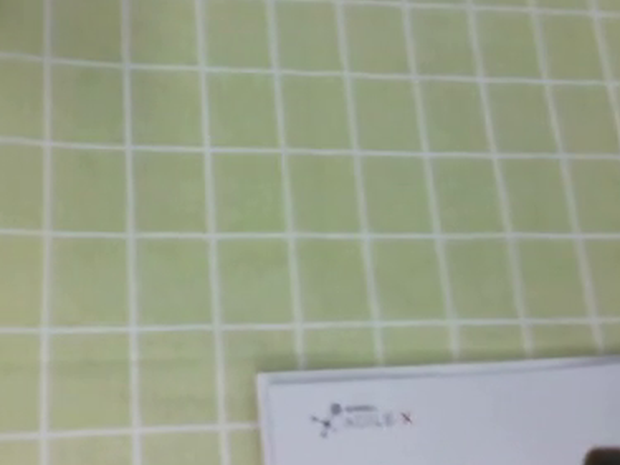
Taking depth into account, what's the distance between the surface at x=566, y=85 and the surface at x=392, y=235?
Just about 0.149 metres.
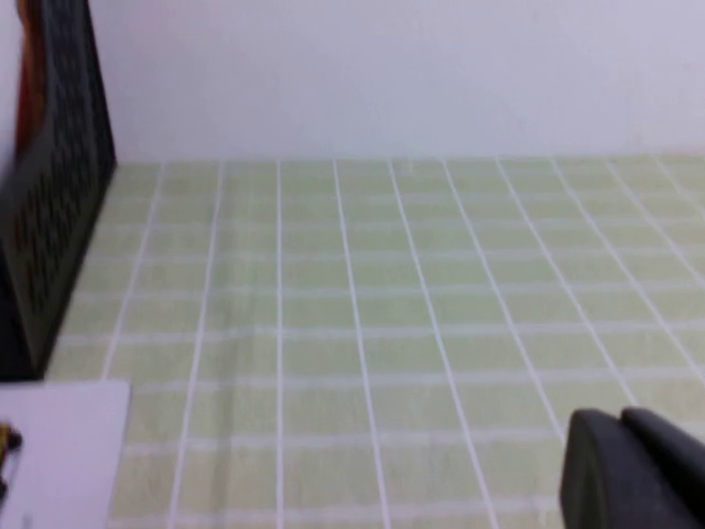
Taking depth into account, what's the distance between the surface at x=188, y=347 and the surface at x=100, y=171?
Just about 0.184 metres.
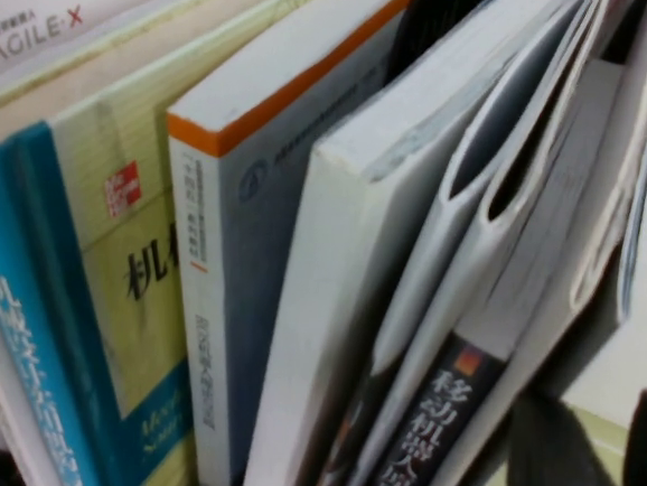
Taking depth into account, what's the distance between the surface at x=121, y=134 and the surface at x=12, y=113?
Just about 0.027 metres.
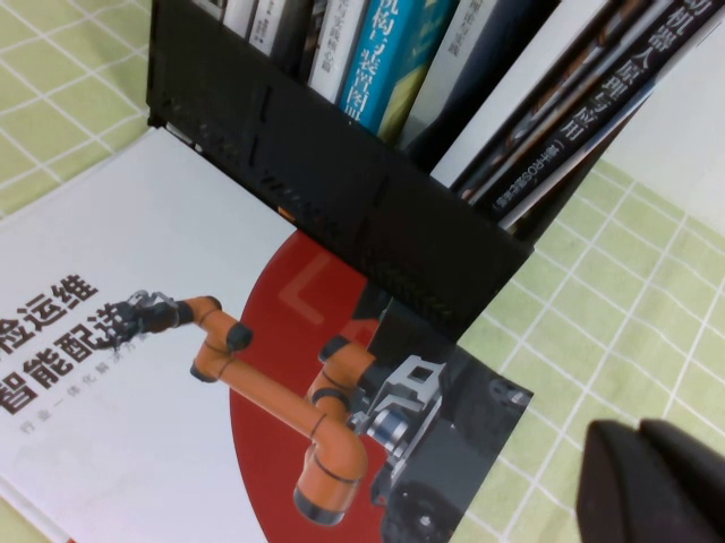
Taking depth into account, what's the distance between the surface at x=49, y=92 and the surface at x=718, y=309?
Just about 0.480 metres.
